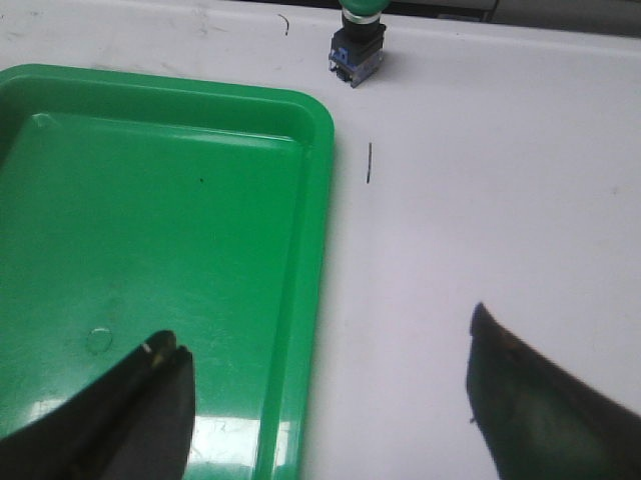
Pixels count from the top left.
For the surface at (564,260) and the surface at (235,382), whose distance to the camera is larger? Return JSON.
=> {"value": "surface at (564,260)"}
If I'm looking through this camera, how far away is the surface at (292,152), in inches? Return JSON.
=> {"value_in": 15.0}
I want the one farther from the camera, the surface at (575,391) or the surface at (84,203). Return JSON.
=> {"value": "surface at (84,203)"}
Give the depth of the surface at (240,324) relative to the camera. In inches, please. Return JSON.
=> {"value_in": 12.3}
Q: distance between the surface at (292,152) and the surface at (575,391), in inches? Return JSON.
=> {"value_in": 12.5}
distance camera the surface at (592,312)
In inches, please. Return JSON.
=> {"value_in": 12.9}
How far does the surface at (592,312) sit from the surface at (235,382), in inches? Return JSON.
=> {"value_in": 9.3}
